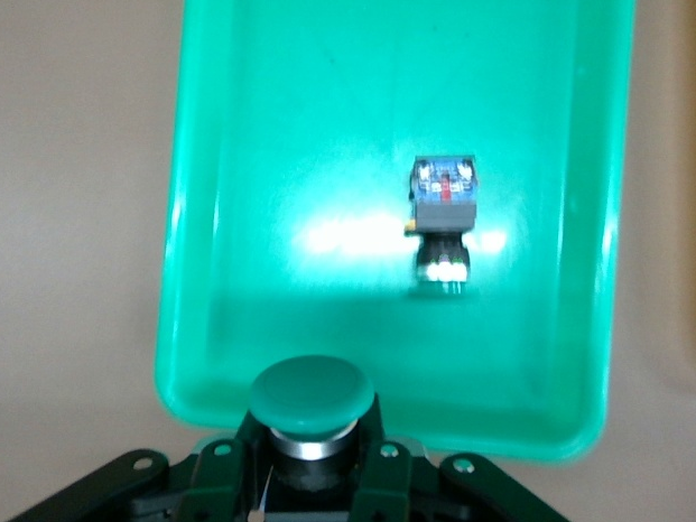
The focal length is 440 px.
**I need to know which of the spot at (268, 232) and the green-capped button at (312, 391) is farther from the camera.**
spot at (268, 232)

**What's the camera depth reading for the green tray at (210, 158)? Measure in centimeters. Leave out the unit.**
26.5

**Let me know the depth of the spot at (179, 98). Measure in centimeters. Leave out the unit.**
24.8

